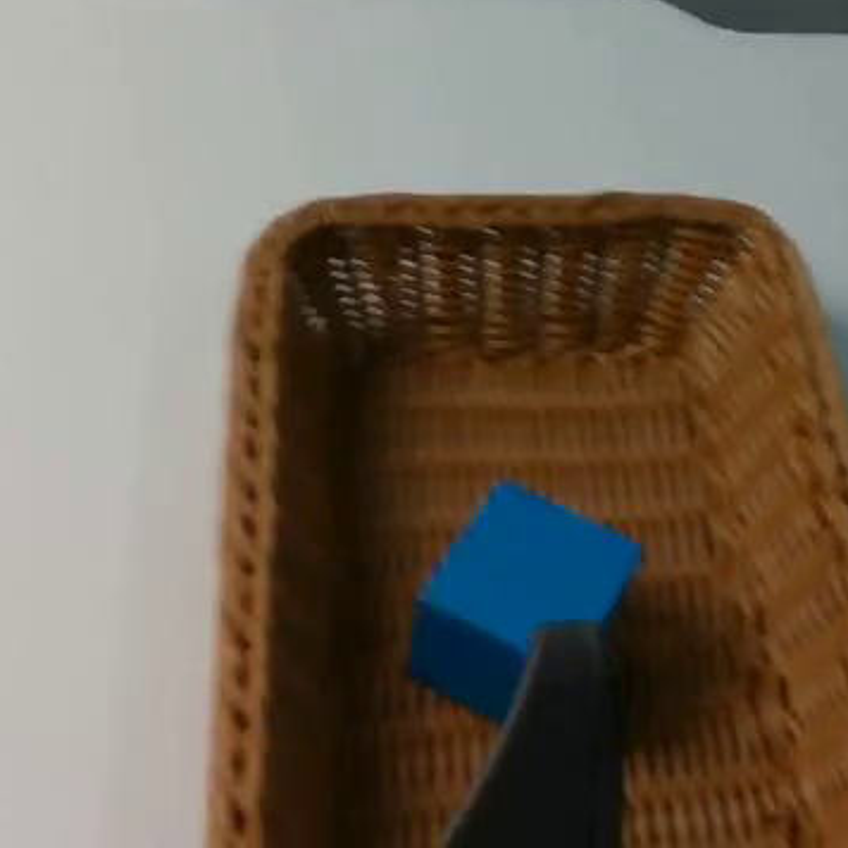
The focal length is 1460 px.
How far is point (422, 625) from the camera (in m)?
0.437
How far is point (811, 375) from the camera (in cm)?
49.4
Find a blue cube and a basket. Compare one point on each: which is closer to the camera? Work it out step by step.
Blue cube: pixel (530, 568), depth ≈ 43.5 cm
Basket: pixel (613, 353), depth ≈ 56.3 cm
Depths: 43.5 < 56.3
Closer to the camera: blue cube
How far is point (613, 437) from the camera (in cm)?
53.7
